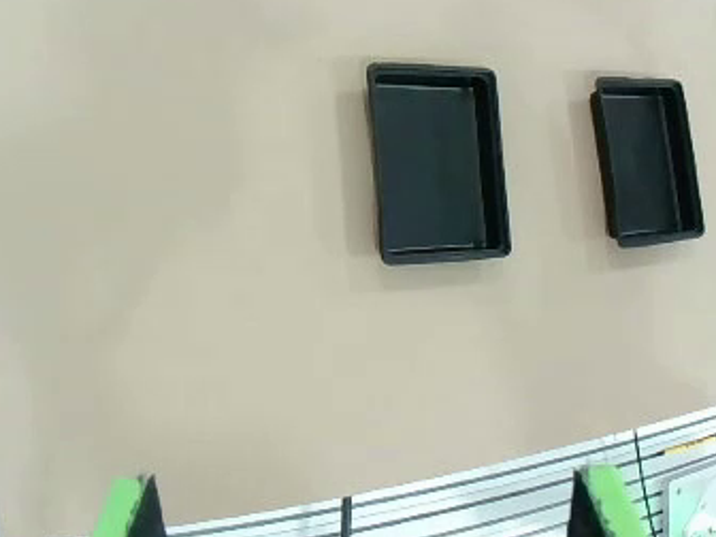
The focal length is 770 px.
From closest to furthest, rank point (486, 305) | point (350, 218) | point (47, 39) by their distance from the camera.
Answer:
point (47, 39) < point (350, 218) < point (486, 305)

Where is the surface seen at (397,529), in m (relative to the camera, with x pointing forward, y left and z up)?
(0.868, -0.046, -0.307)

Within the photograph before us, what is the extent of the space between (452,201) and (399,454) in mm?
253

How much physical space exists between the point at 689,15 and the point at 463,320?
20.55 inches

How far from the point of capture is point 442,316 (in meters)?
0.744

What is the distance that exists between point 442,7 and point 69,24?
0.373 m

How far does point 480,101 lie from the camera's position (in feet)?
2.474

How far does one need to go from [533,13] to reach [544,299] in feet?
1.031

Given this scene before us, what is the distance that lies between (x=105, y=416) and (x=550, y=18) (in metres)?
0.621

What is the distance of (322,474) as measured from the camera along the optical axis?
2.268ft

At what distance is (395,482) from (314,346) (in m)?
0.156

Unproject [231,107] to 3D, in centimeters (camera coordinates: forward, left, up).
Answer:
(67.3, 11.4, 14.4)

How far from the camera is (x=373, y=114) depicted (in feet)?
2.285

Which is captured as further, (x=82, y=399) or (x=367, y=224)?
(x=367, y=224)

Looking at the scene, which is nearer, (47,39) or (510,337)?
(47,39)

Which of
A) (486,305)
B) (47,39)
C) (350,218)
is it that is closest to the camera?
(47,39)

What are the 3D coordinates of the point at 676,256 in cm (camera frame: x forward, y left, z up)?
(86.7, -38.1, 1.3)

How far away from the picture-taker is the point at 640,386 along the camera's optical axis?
2.747ft

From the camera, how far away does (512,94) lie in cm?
78.7

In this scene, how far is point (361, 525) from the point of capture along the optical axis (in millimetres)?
852

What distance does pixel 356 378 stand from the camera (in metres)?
0.708

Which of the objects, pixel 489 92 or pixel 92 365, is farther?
pixel 489 92

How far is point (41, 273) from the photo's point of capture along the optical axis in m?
0.606
